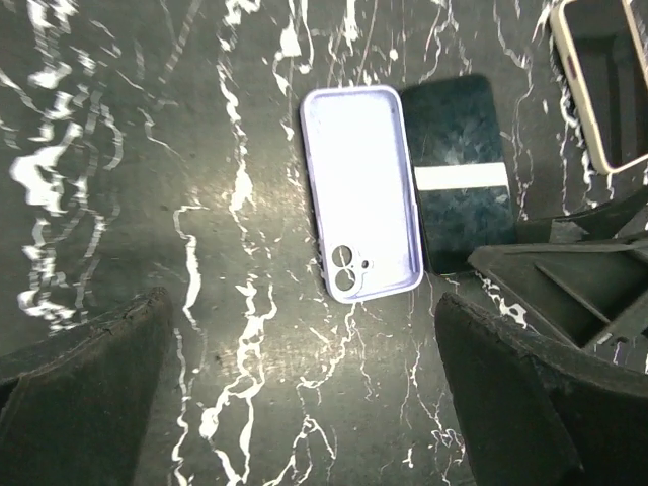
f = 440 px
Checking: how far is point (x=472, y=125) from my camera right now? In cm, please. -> 34.7
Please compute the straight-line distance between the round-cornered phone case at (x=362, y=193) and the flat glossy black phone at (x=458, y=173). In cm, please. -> 8.0
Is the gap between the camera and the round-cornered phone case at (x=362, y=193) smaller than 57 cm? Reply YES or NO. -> YES
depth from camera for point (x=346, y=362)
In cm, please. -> 32.5
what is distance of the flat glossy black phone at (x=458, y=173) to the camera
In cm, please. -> 34.2
